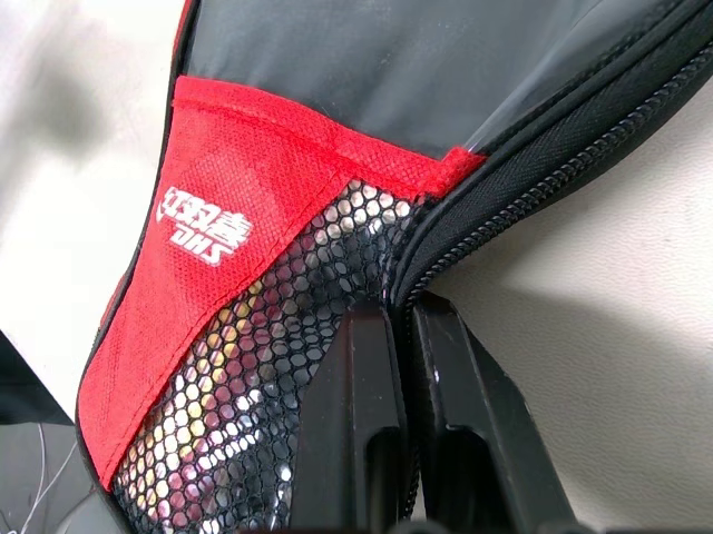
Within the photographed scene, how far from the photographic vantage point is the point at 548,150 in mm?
72

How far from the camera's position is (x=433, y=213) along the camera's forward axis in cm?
8.4

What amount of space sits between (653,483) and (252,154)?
0.115m

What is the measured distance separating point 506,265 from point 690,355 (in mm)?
39

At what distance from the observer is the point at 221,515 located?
0.324 feet

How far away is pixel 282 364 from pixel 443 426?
0.157 feet

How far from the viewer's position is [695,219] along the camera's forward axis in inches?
3.44

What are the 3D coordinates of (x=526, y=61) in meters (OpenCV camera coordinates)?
(0.037, -0.043, 0.091)

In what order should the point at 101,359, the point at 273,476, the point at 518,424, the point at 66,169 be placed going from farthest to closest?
the point at 66,169
the point at 101,359
the point at 273,476
the point at 518,424

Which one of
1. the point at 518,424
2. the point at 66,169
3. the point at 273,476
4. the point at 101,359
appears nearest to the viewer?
the point at 518,424

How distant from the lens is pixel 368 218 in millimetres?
95

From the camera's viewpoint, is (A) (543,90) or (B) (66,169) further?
(B) (66,169)

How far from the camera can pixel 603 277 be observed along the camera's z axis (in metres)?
0.093

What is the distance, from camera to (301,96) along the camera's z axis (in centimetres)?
12.1

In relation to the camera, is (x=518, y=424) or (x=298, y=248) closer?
(x=518, y=424)

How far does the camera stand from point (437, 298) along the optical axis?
3.31 inches

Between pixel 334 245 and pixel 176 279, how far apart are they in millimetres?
49

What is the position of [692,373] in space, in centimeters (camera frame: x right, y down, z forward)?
(6.6, 2.0, 8.4)

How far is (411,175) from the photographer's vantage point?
92 millimetres

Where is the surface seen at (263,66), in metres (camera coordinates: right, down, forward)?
(-0.026, -0.061, 0.131)

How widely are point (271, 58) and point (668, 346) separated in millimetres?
125

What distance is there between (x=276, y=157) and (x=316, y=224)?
0.023 metres
